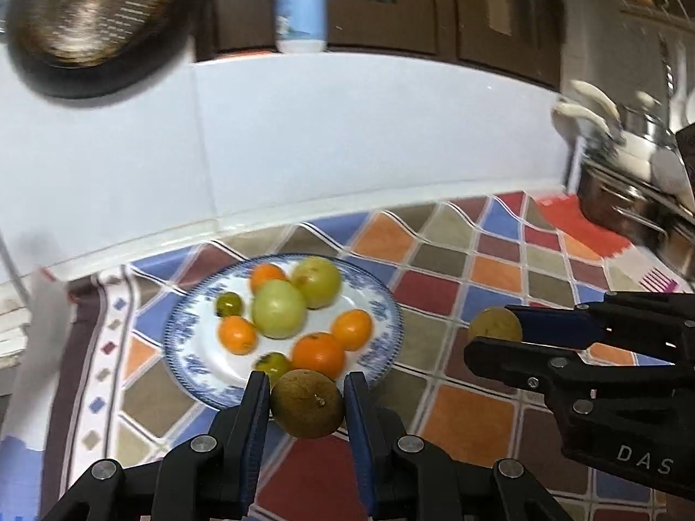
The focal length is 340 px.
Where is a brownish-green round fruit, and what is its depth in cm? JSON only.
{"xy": [308, 403], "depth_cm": 11.3}
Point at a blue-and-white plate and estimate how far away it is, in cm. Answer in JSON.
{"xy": [376, 302], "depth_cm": 31.6}
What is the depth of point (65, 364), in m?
0.275
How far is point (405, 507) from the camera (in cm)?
6.5
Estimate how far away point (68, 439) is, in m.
0.208
